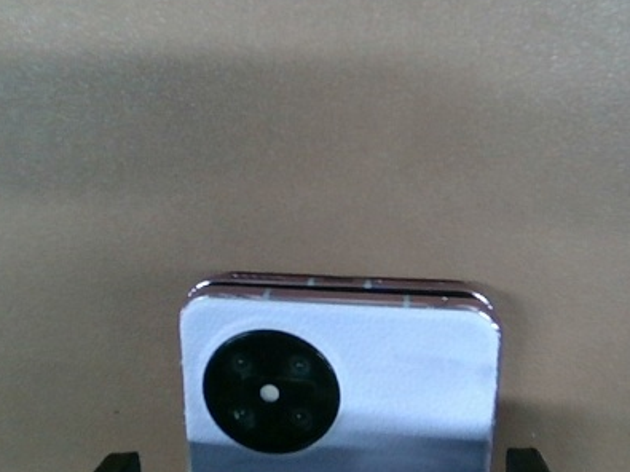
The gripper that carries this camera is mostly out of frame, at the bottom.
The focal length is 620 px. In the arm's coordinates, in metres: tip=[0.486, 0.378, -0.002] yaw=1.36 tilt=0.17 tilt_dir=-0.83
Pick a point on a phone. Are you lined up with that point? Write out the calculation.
Phone: at (343, 450)
Where the gripper would land: (325, 461)
Offset right in the picture ~ 0.006 m
Offset up in the picture ~ 0.011 m
Picture right, in the arm's axes = (cos(yaw), sin(yaw)) = (cos(1.36), sin(1.36)) = (0.209, 0.978)
Picture up, in the arm's axes = (-sin(yaw), cos(yaw)) = (-0.978, 0.209)
Move = offset right * picture right + offset up * picture up = 0.006 * (0.209, 0.978) + 0.011 * (-0.978, 0.209) = (-0.010, 0.008) m
New position = tip + move = (0.486, 0.378) + (-0.010, 0.008) = (0.476, 0.386) m
Length of the move = sqrt((-0.010)**2 + 0.008**2) = 0.013 m
Lined up (within 0.02 m)? 0.013 < 0.02, so yes
